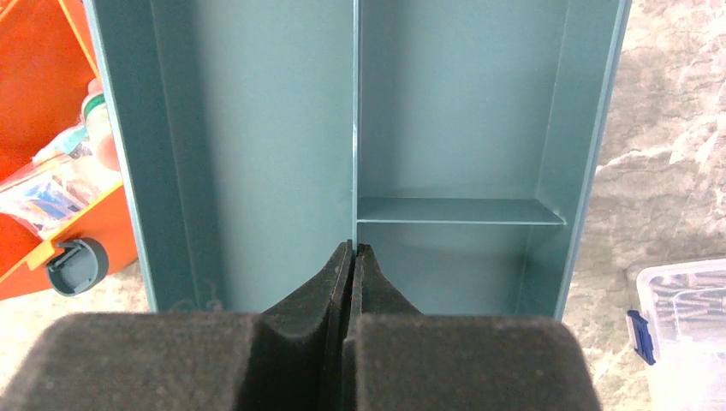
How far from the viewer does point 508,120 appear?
0.143 m

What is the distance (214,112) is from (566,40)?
0.133m

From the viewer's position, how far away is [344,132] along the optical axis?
0.146 metres

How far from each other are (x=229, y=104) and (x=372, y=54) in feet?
0.191

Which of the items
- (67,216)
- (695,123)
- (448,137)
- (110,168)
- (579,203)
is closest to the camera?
(579,203)

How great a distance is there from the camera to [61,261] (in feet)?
0.868

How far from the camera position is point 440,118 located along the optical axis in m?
0.144

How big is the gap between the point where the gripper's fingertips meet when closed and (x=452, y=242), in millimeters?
43

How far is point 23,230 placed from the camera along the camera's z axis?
336mm

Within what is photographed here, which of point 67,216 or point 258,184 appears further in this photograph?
point 67,216

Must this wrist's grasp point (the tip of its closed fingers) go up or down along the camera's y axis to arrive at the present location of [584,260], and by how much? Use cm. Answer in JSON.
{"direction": "down", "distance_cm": 2.3}

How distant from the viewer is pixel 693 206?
249 millimetres

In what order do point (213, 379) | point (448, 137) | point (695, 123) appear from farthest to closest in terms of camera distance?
1. point (695, 123)
2. point (448, 137)
3. point (213, 379)

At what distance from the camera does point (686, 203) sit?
0.250m

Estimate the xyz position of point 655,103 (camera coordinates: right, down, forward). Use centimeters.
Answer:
(19.8, -7.0, 25.4)

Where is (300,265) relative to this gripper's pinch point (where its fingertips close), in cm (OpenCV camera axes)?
(-2.5, 0.9, 1.6)

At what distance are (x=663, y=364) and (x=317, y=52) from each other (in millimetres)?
264

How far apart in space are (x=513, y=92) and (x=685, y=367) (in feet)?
0.705

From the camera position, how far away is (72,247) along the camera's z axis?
253 millimetres

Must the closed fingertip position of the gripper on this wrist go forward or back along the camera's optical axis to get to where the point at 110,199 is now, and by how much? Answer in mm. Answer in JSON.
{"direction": "forward", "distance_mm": 93}

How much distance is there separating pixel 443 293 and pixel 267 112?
0.107 meters

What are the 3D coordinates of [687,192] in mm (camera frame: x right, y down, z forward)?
(216, -8, 250)

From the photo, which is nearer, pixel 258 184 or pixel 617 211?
pixel 258 184

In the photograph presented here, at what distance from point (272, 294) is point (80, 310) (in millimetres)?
378

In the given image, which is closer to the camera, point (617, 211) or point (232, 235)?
point (232, 235)

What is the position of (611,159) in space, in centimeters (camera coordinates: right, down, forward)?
(17.2, -3.1, 26.2)

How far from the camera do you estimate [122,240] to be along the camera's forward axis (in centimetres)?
29.4
